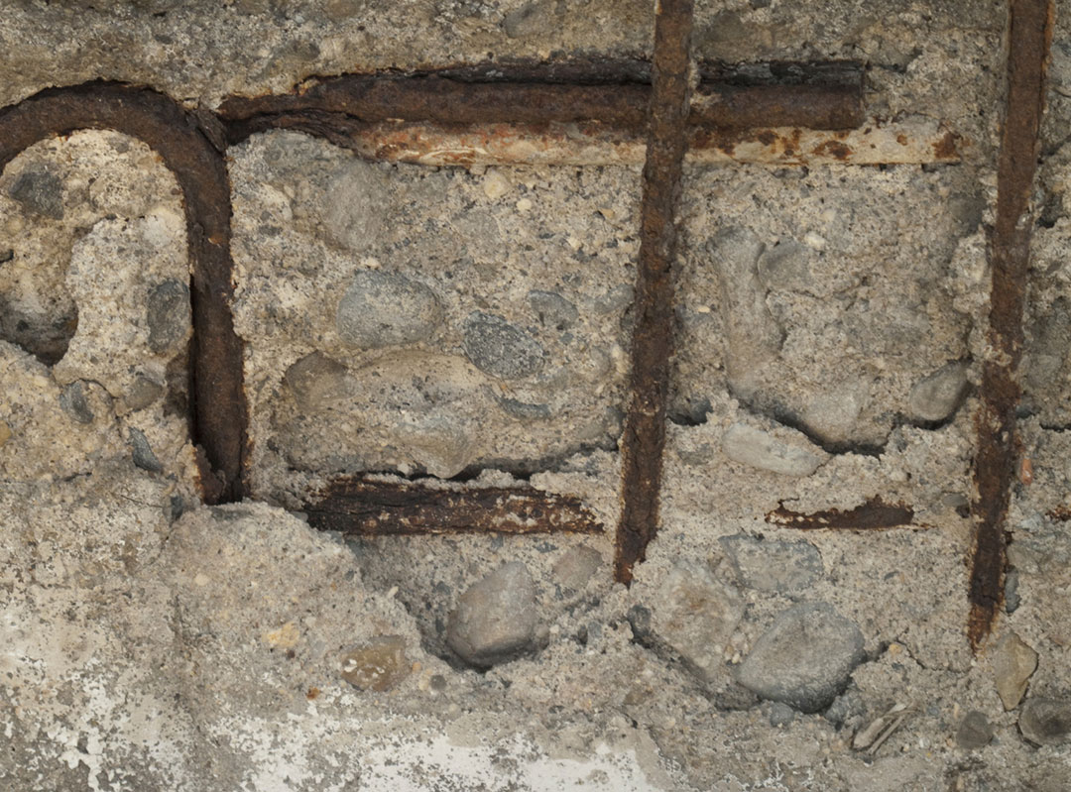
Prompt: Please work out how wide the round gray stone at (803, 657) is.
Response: 3.5 centimeters

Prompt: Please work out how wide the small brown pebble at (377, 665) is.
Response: 1.7 centimeters

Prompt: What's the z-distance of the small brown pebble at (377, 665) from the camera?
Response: 57.0 centimeters

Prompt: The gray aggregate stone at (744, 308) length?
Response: 5.4 centimeters

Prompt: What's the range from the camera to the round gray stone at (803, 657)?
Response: 57.3 centimeters

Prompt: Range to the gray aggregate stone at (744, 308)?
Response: 55.4 centimeters

